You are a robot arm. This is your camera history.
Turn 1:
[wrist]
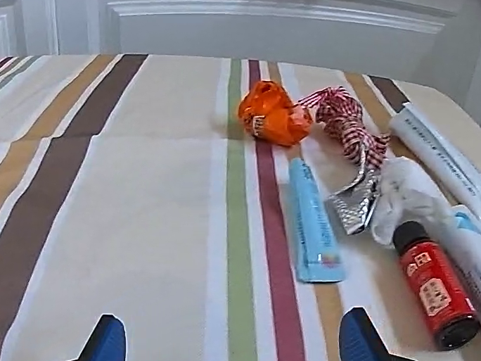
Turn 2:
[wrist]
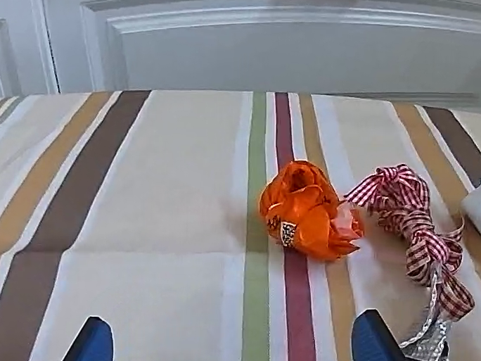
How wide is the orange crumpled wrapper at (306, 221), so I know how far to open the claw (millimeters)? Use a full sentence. A grasp on the orange crumpled wrapper at (306, 221) requires a jaw opening of about 39 millimeters.
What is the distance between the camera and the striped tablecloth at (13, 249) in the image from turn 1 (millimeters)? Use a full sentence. The distance from the camera to the striped tablecloth at (13, 249) in the image from turn 1 is 207 millimeters.
